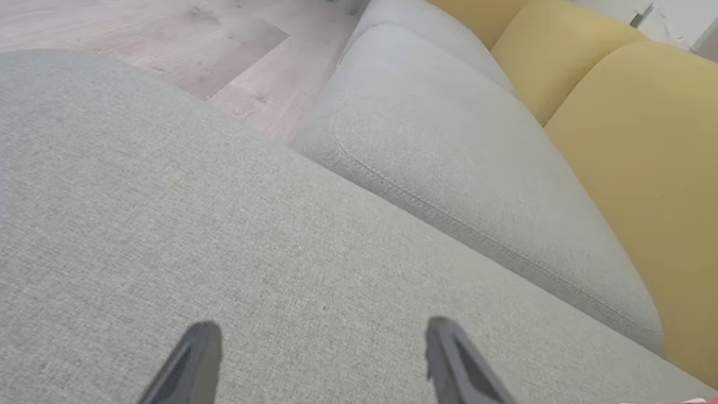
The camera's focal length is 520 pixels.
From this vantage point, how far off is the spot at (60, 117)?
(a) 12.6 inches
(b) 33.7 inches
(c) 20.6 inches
a
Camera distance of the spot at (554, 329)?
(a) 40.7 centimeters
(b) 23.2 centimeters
a
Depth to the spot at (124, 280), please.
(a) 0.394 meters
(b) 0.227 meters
b
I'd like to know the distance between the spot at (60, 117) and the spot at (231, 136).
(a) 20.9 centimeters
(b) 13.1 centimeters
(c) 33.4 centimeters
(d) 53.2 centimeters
b
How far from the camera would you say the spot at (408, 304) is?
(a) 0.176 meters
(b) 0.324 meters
b
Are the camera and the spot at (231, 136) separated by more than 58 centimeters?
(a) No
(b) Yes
a
